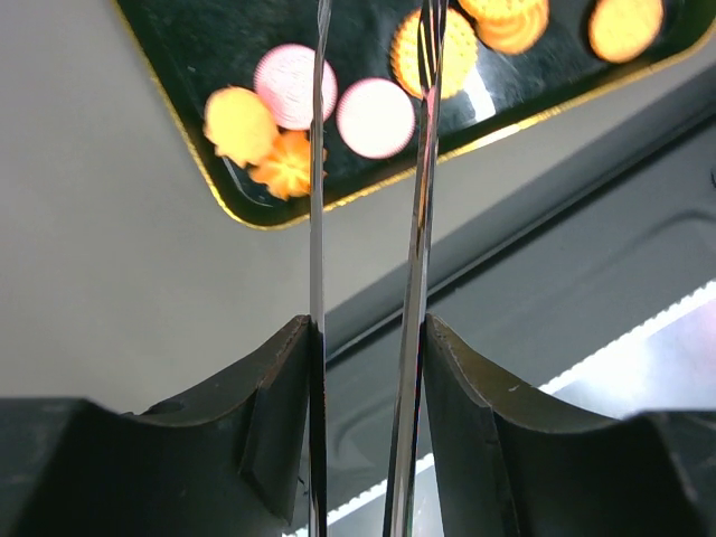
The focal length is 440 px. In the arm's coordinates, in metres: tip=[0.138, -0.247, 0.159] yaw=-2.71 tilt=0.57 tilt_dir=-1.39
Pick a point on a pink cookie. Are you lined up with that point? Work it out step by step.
Pink cookie: pixel (376, 116)
Where the gripper would land: (334, 227)
Error right in the image ≈ 0.025 m
Error up in the image ≈ 0.069 m
Image right, in the arm's axes = (cos(yaw), sin(yaw)) = (cos(-2.71), sin(-2.71)) = (-0.908, -0.418)
Image up, in the arm's axes = (-sin(yaw), cos(yaw)) = (0.418, -0.908)
Move = error right * image right + error up * image up = 0.025 * (-0.908, -0.418) + 0.069 * (0.418, -0.908) = (0.006, -0.073) m
Goal = tip + move = (0.138, -0.247) + (0.006, -0.073) = (0.144, -0.320) m
Distance to move = sqrt(0.006^2 + (-0.073)^2) = 0.073 m
Lined up (within 0.02 m)? 0.073 >= 0.02, so no
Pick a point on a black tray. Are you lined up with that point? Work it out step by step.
Black tray: pixel (203, 45)
Where the gripper would land: (334, 227)
Error right in the image ≈ -0.070 m
Error up in the image ≈ 0.108 m
Image right, in the arm's axes = (cos(yaw), sin(yaw)) = (cos(-2.71), sin(-2.71)) = (-0.908, -0.418)
Image up, in the arm's axes = (-sin(yaw), cos(yaw)) = (0.418, -0.908)
Move = error right * image right + error up * image up = -0.070 * (-0.908, -0.418) + 0.108 * (0.418, -0.908) = (0.109, -0.069) m
Goal = tip + move = (0.138, -0.247) + (0.109, -0.069) = (0.247, -0.316) m
Distance to move = sqrt(0.109^2 + (-0.069)^2) = 0.129 m
Lined up (within 0.02 m)? 0.129 >= 0.02, so no
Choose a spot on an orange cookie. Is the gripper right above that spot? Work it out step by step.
Orange cookie: pixel (624, 27)
Where the gripper would land: (334, 227)
Error right in the image ≈ 0.174 m
Error up in the image ≈ 0.118 m
Image right, in the arm's axes = (cos(yaw), sin(yaw)) = (cos(-2.71), sin(-2.71)) = (-0.908, -0.418)
Image up, in the arm's axes = (-sin(yaw), cos(yaw)) = (0.418, -0.908)
Move = error right * image right + error up * image up = 0.174 * (-0.908, -0.418) + 0.118 * (0.418, -0.908) = (-0.109, -0.180) m
Goal = tip + move = (0.138, -0.247) + (-0.109, -0.180) = (0.029, -0.427) m
Distance to move = sqrt((-0.109)^2 + (-0.180)^2) = 0.210 m
Lined up (within 0.02 m)? 0.210 >= 0.02, so no
